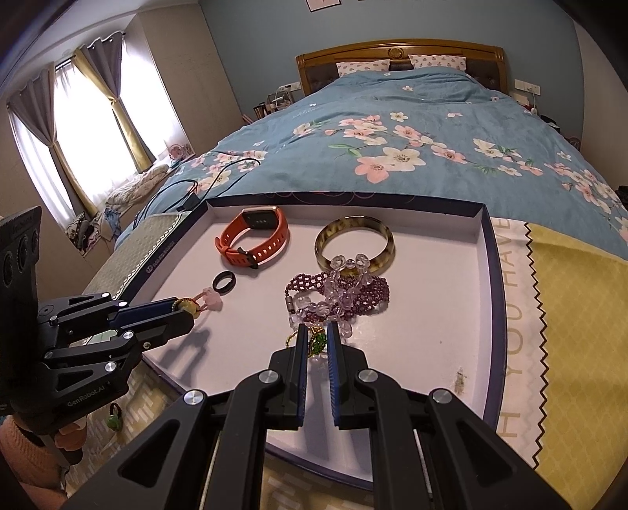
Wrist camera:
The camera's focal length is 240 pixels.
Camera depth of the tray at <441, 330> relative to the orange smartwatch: closer.
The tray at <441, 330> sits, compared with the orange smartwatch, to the right in the photo.
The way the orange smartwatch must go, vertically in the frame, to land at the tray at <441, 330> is down.
